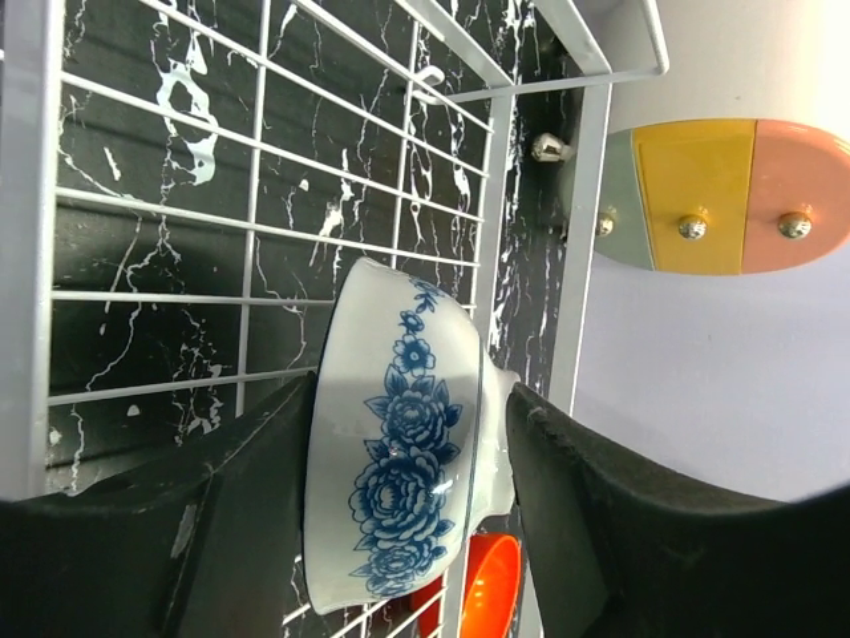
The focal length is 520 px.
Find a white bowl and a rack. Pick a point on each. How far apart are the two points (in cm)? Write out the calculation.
White bowl: at (408, 465), depth ≈ 13.5 cm
Rack: at (33, 29), depth ≈ 6.6 cm
Difference across the image ≈ 8.8 cm
Depth difference = 13.5 - 6.6 = 6.9 cm
Distance = √(difference across the image² + depth difference²) = √(8.8² + 6.9²) = 11.2 cm
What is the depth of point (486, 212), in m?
0.308
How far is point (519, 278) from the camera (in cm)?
49.3
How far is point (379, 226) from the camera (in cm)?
30.3
